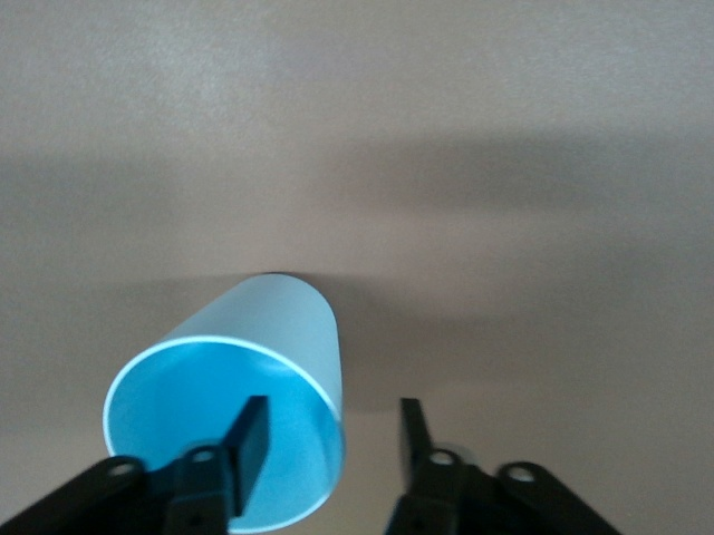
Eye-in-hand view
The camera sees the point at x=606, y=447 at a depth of 24.1 centimeters.
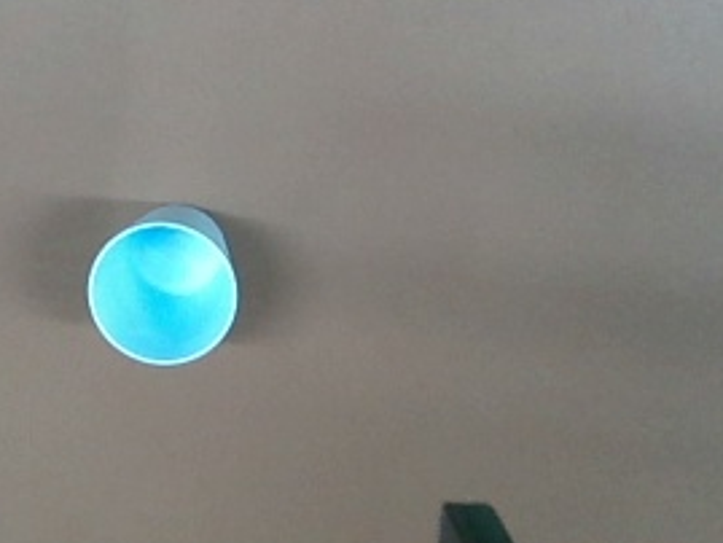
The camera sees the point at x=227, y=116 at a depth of 59.3 centimeters.
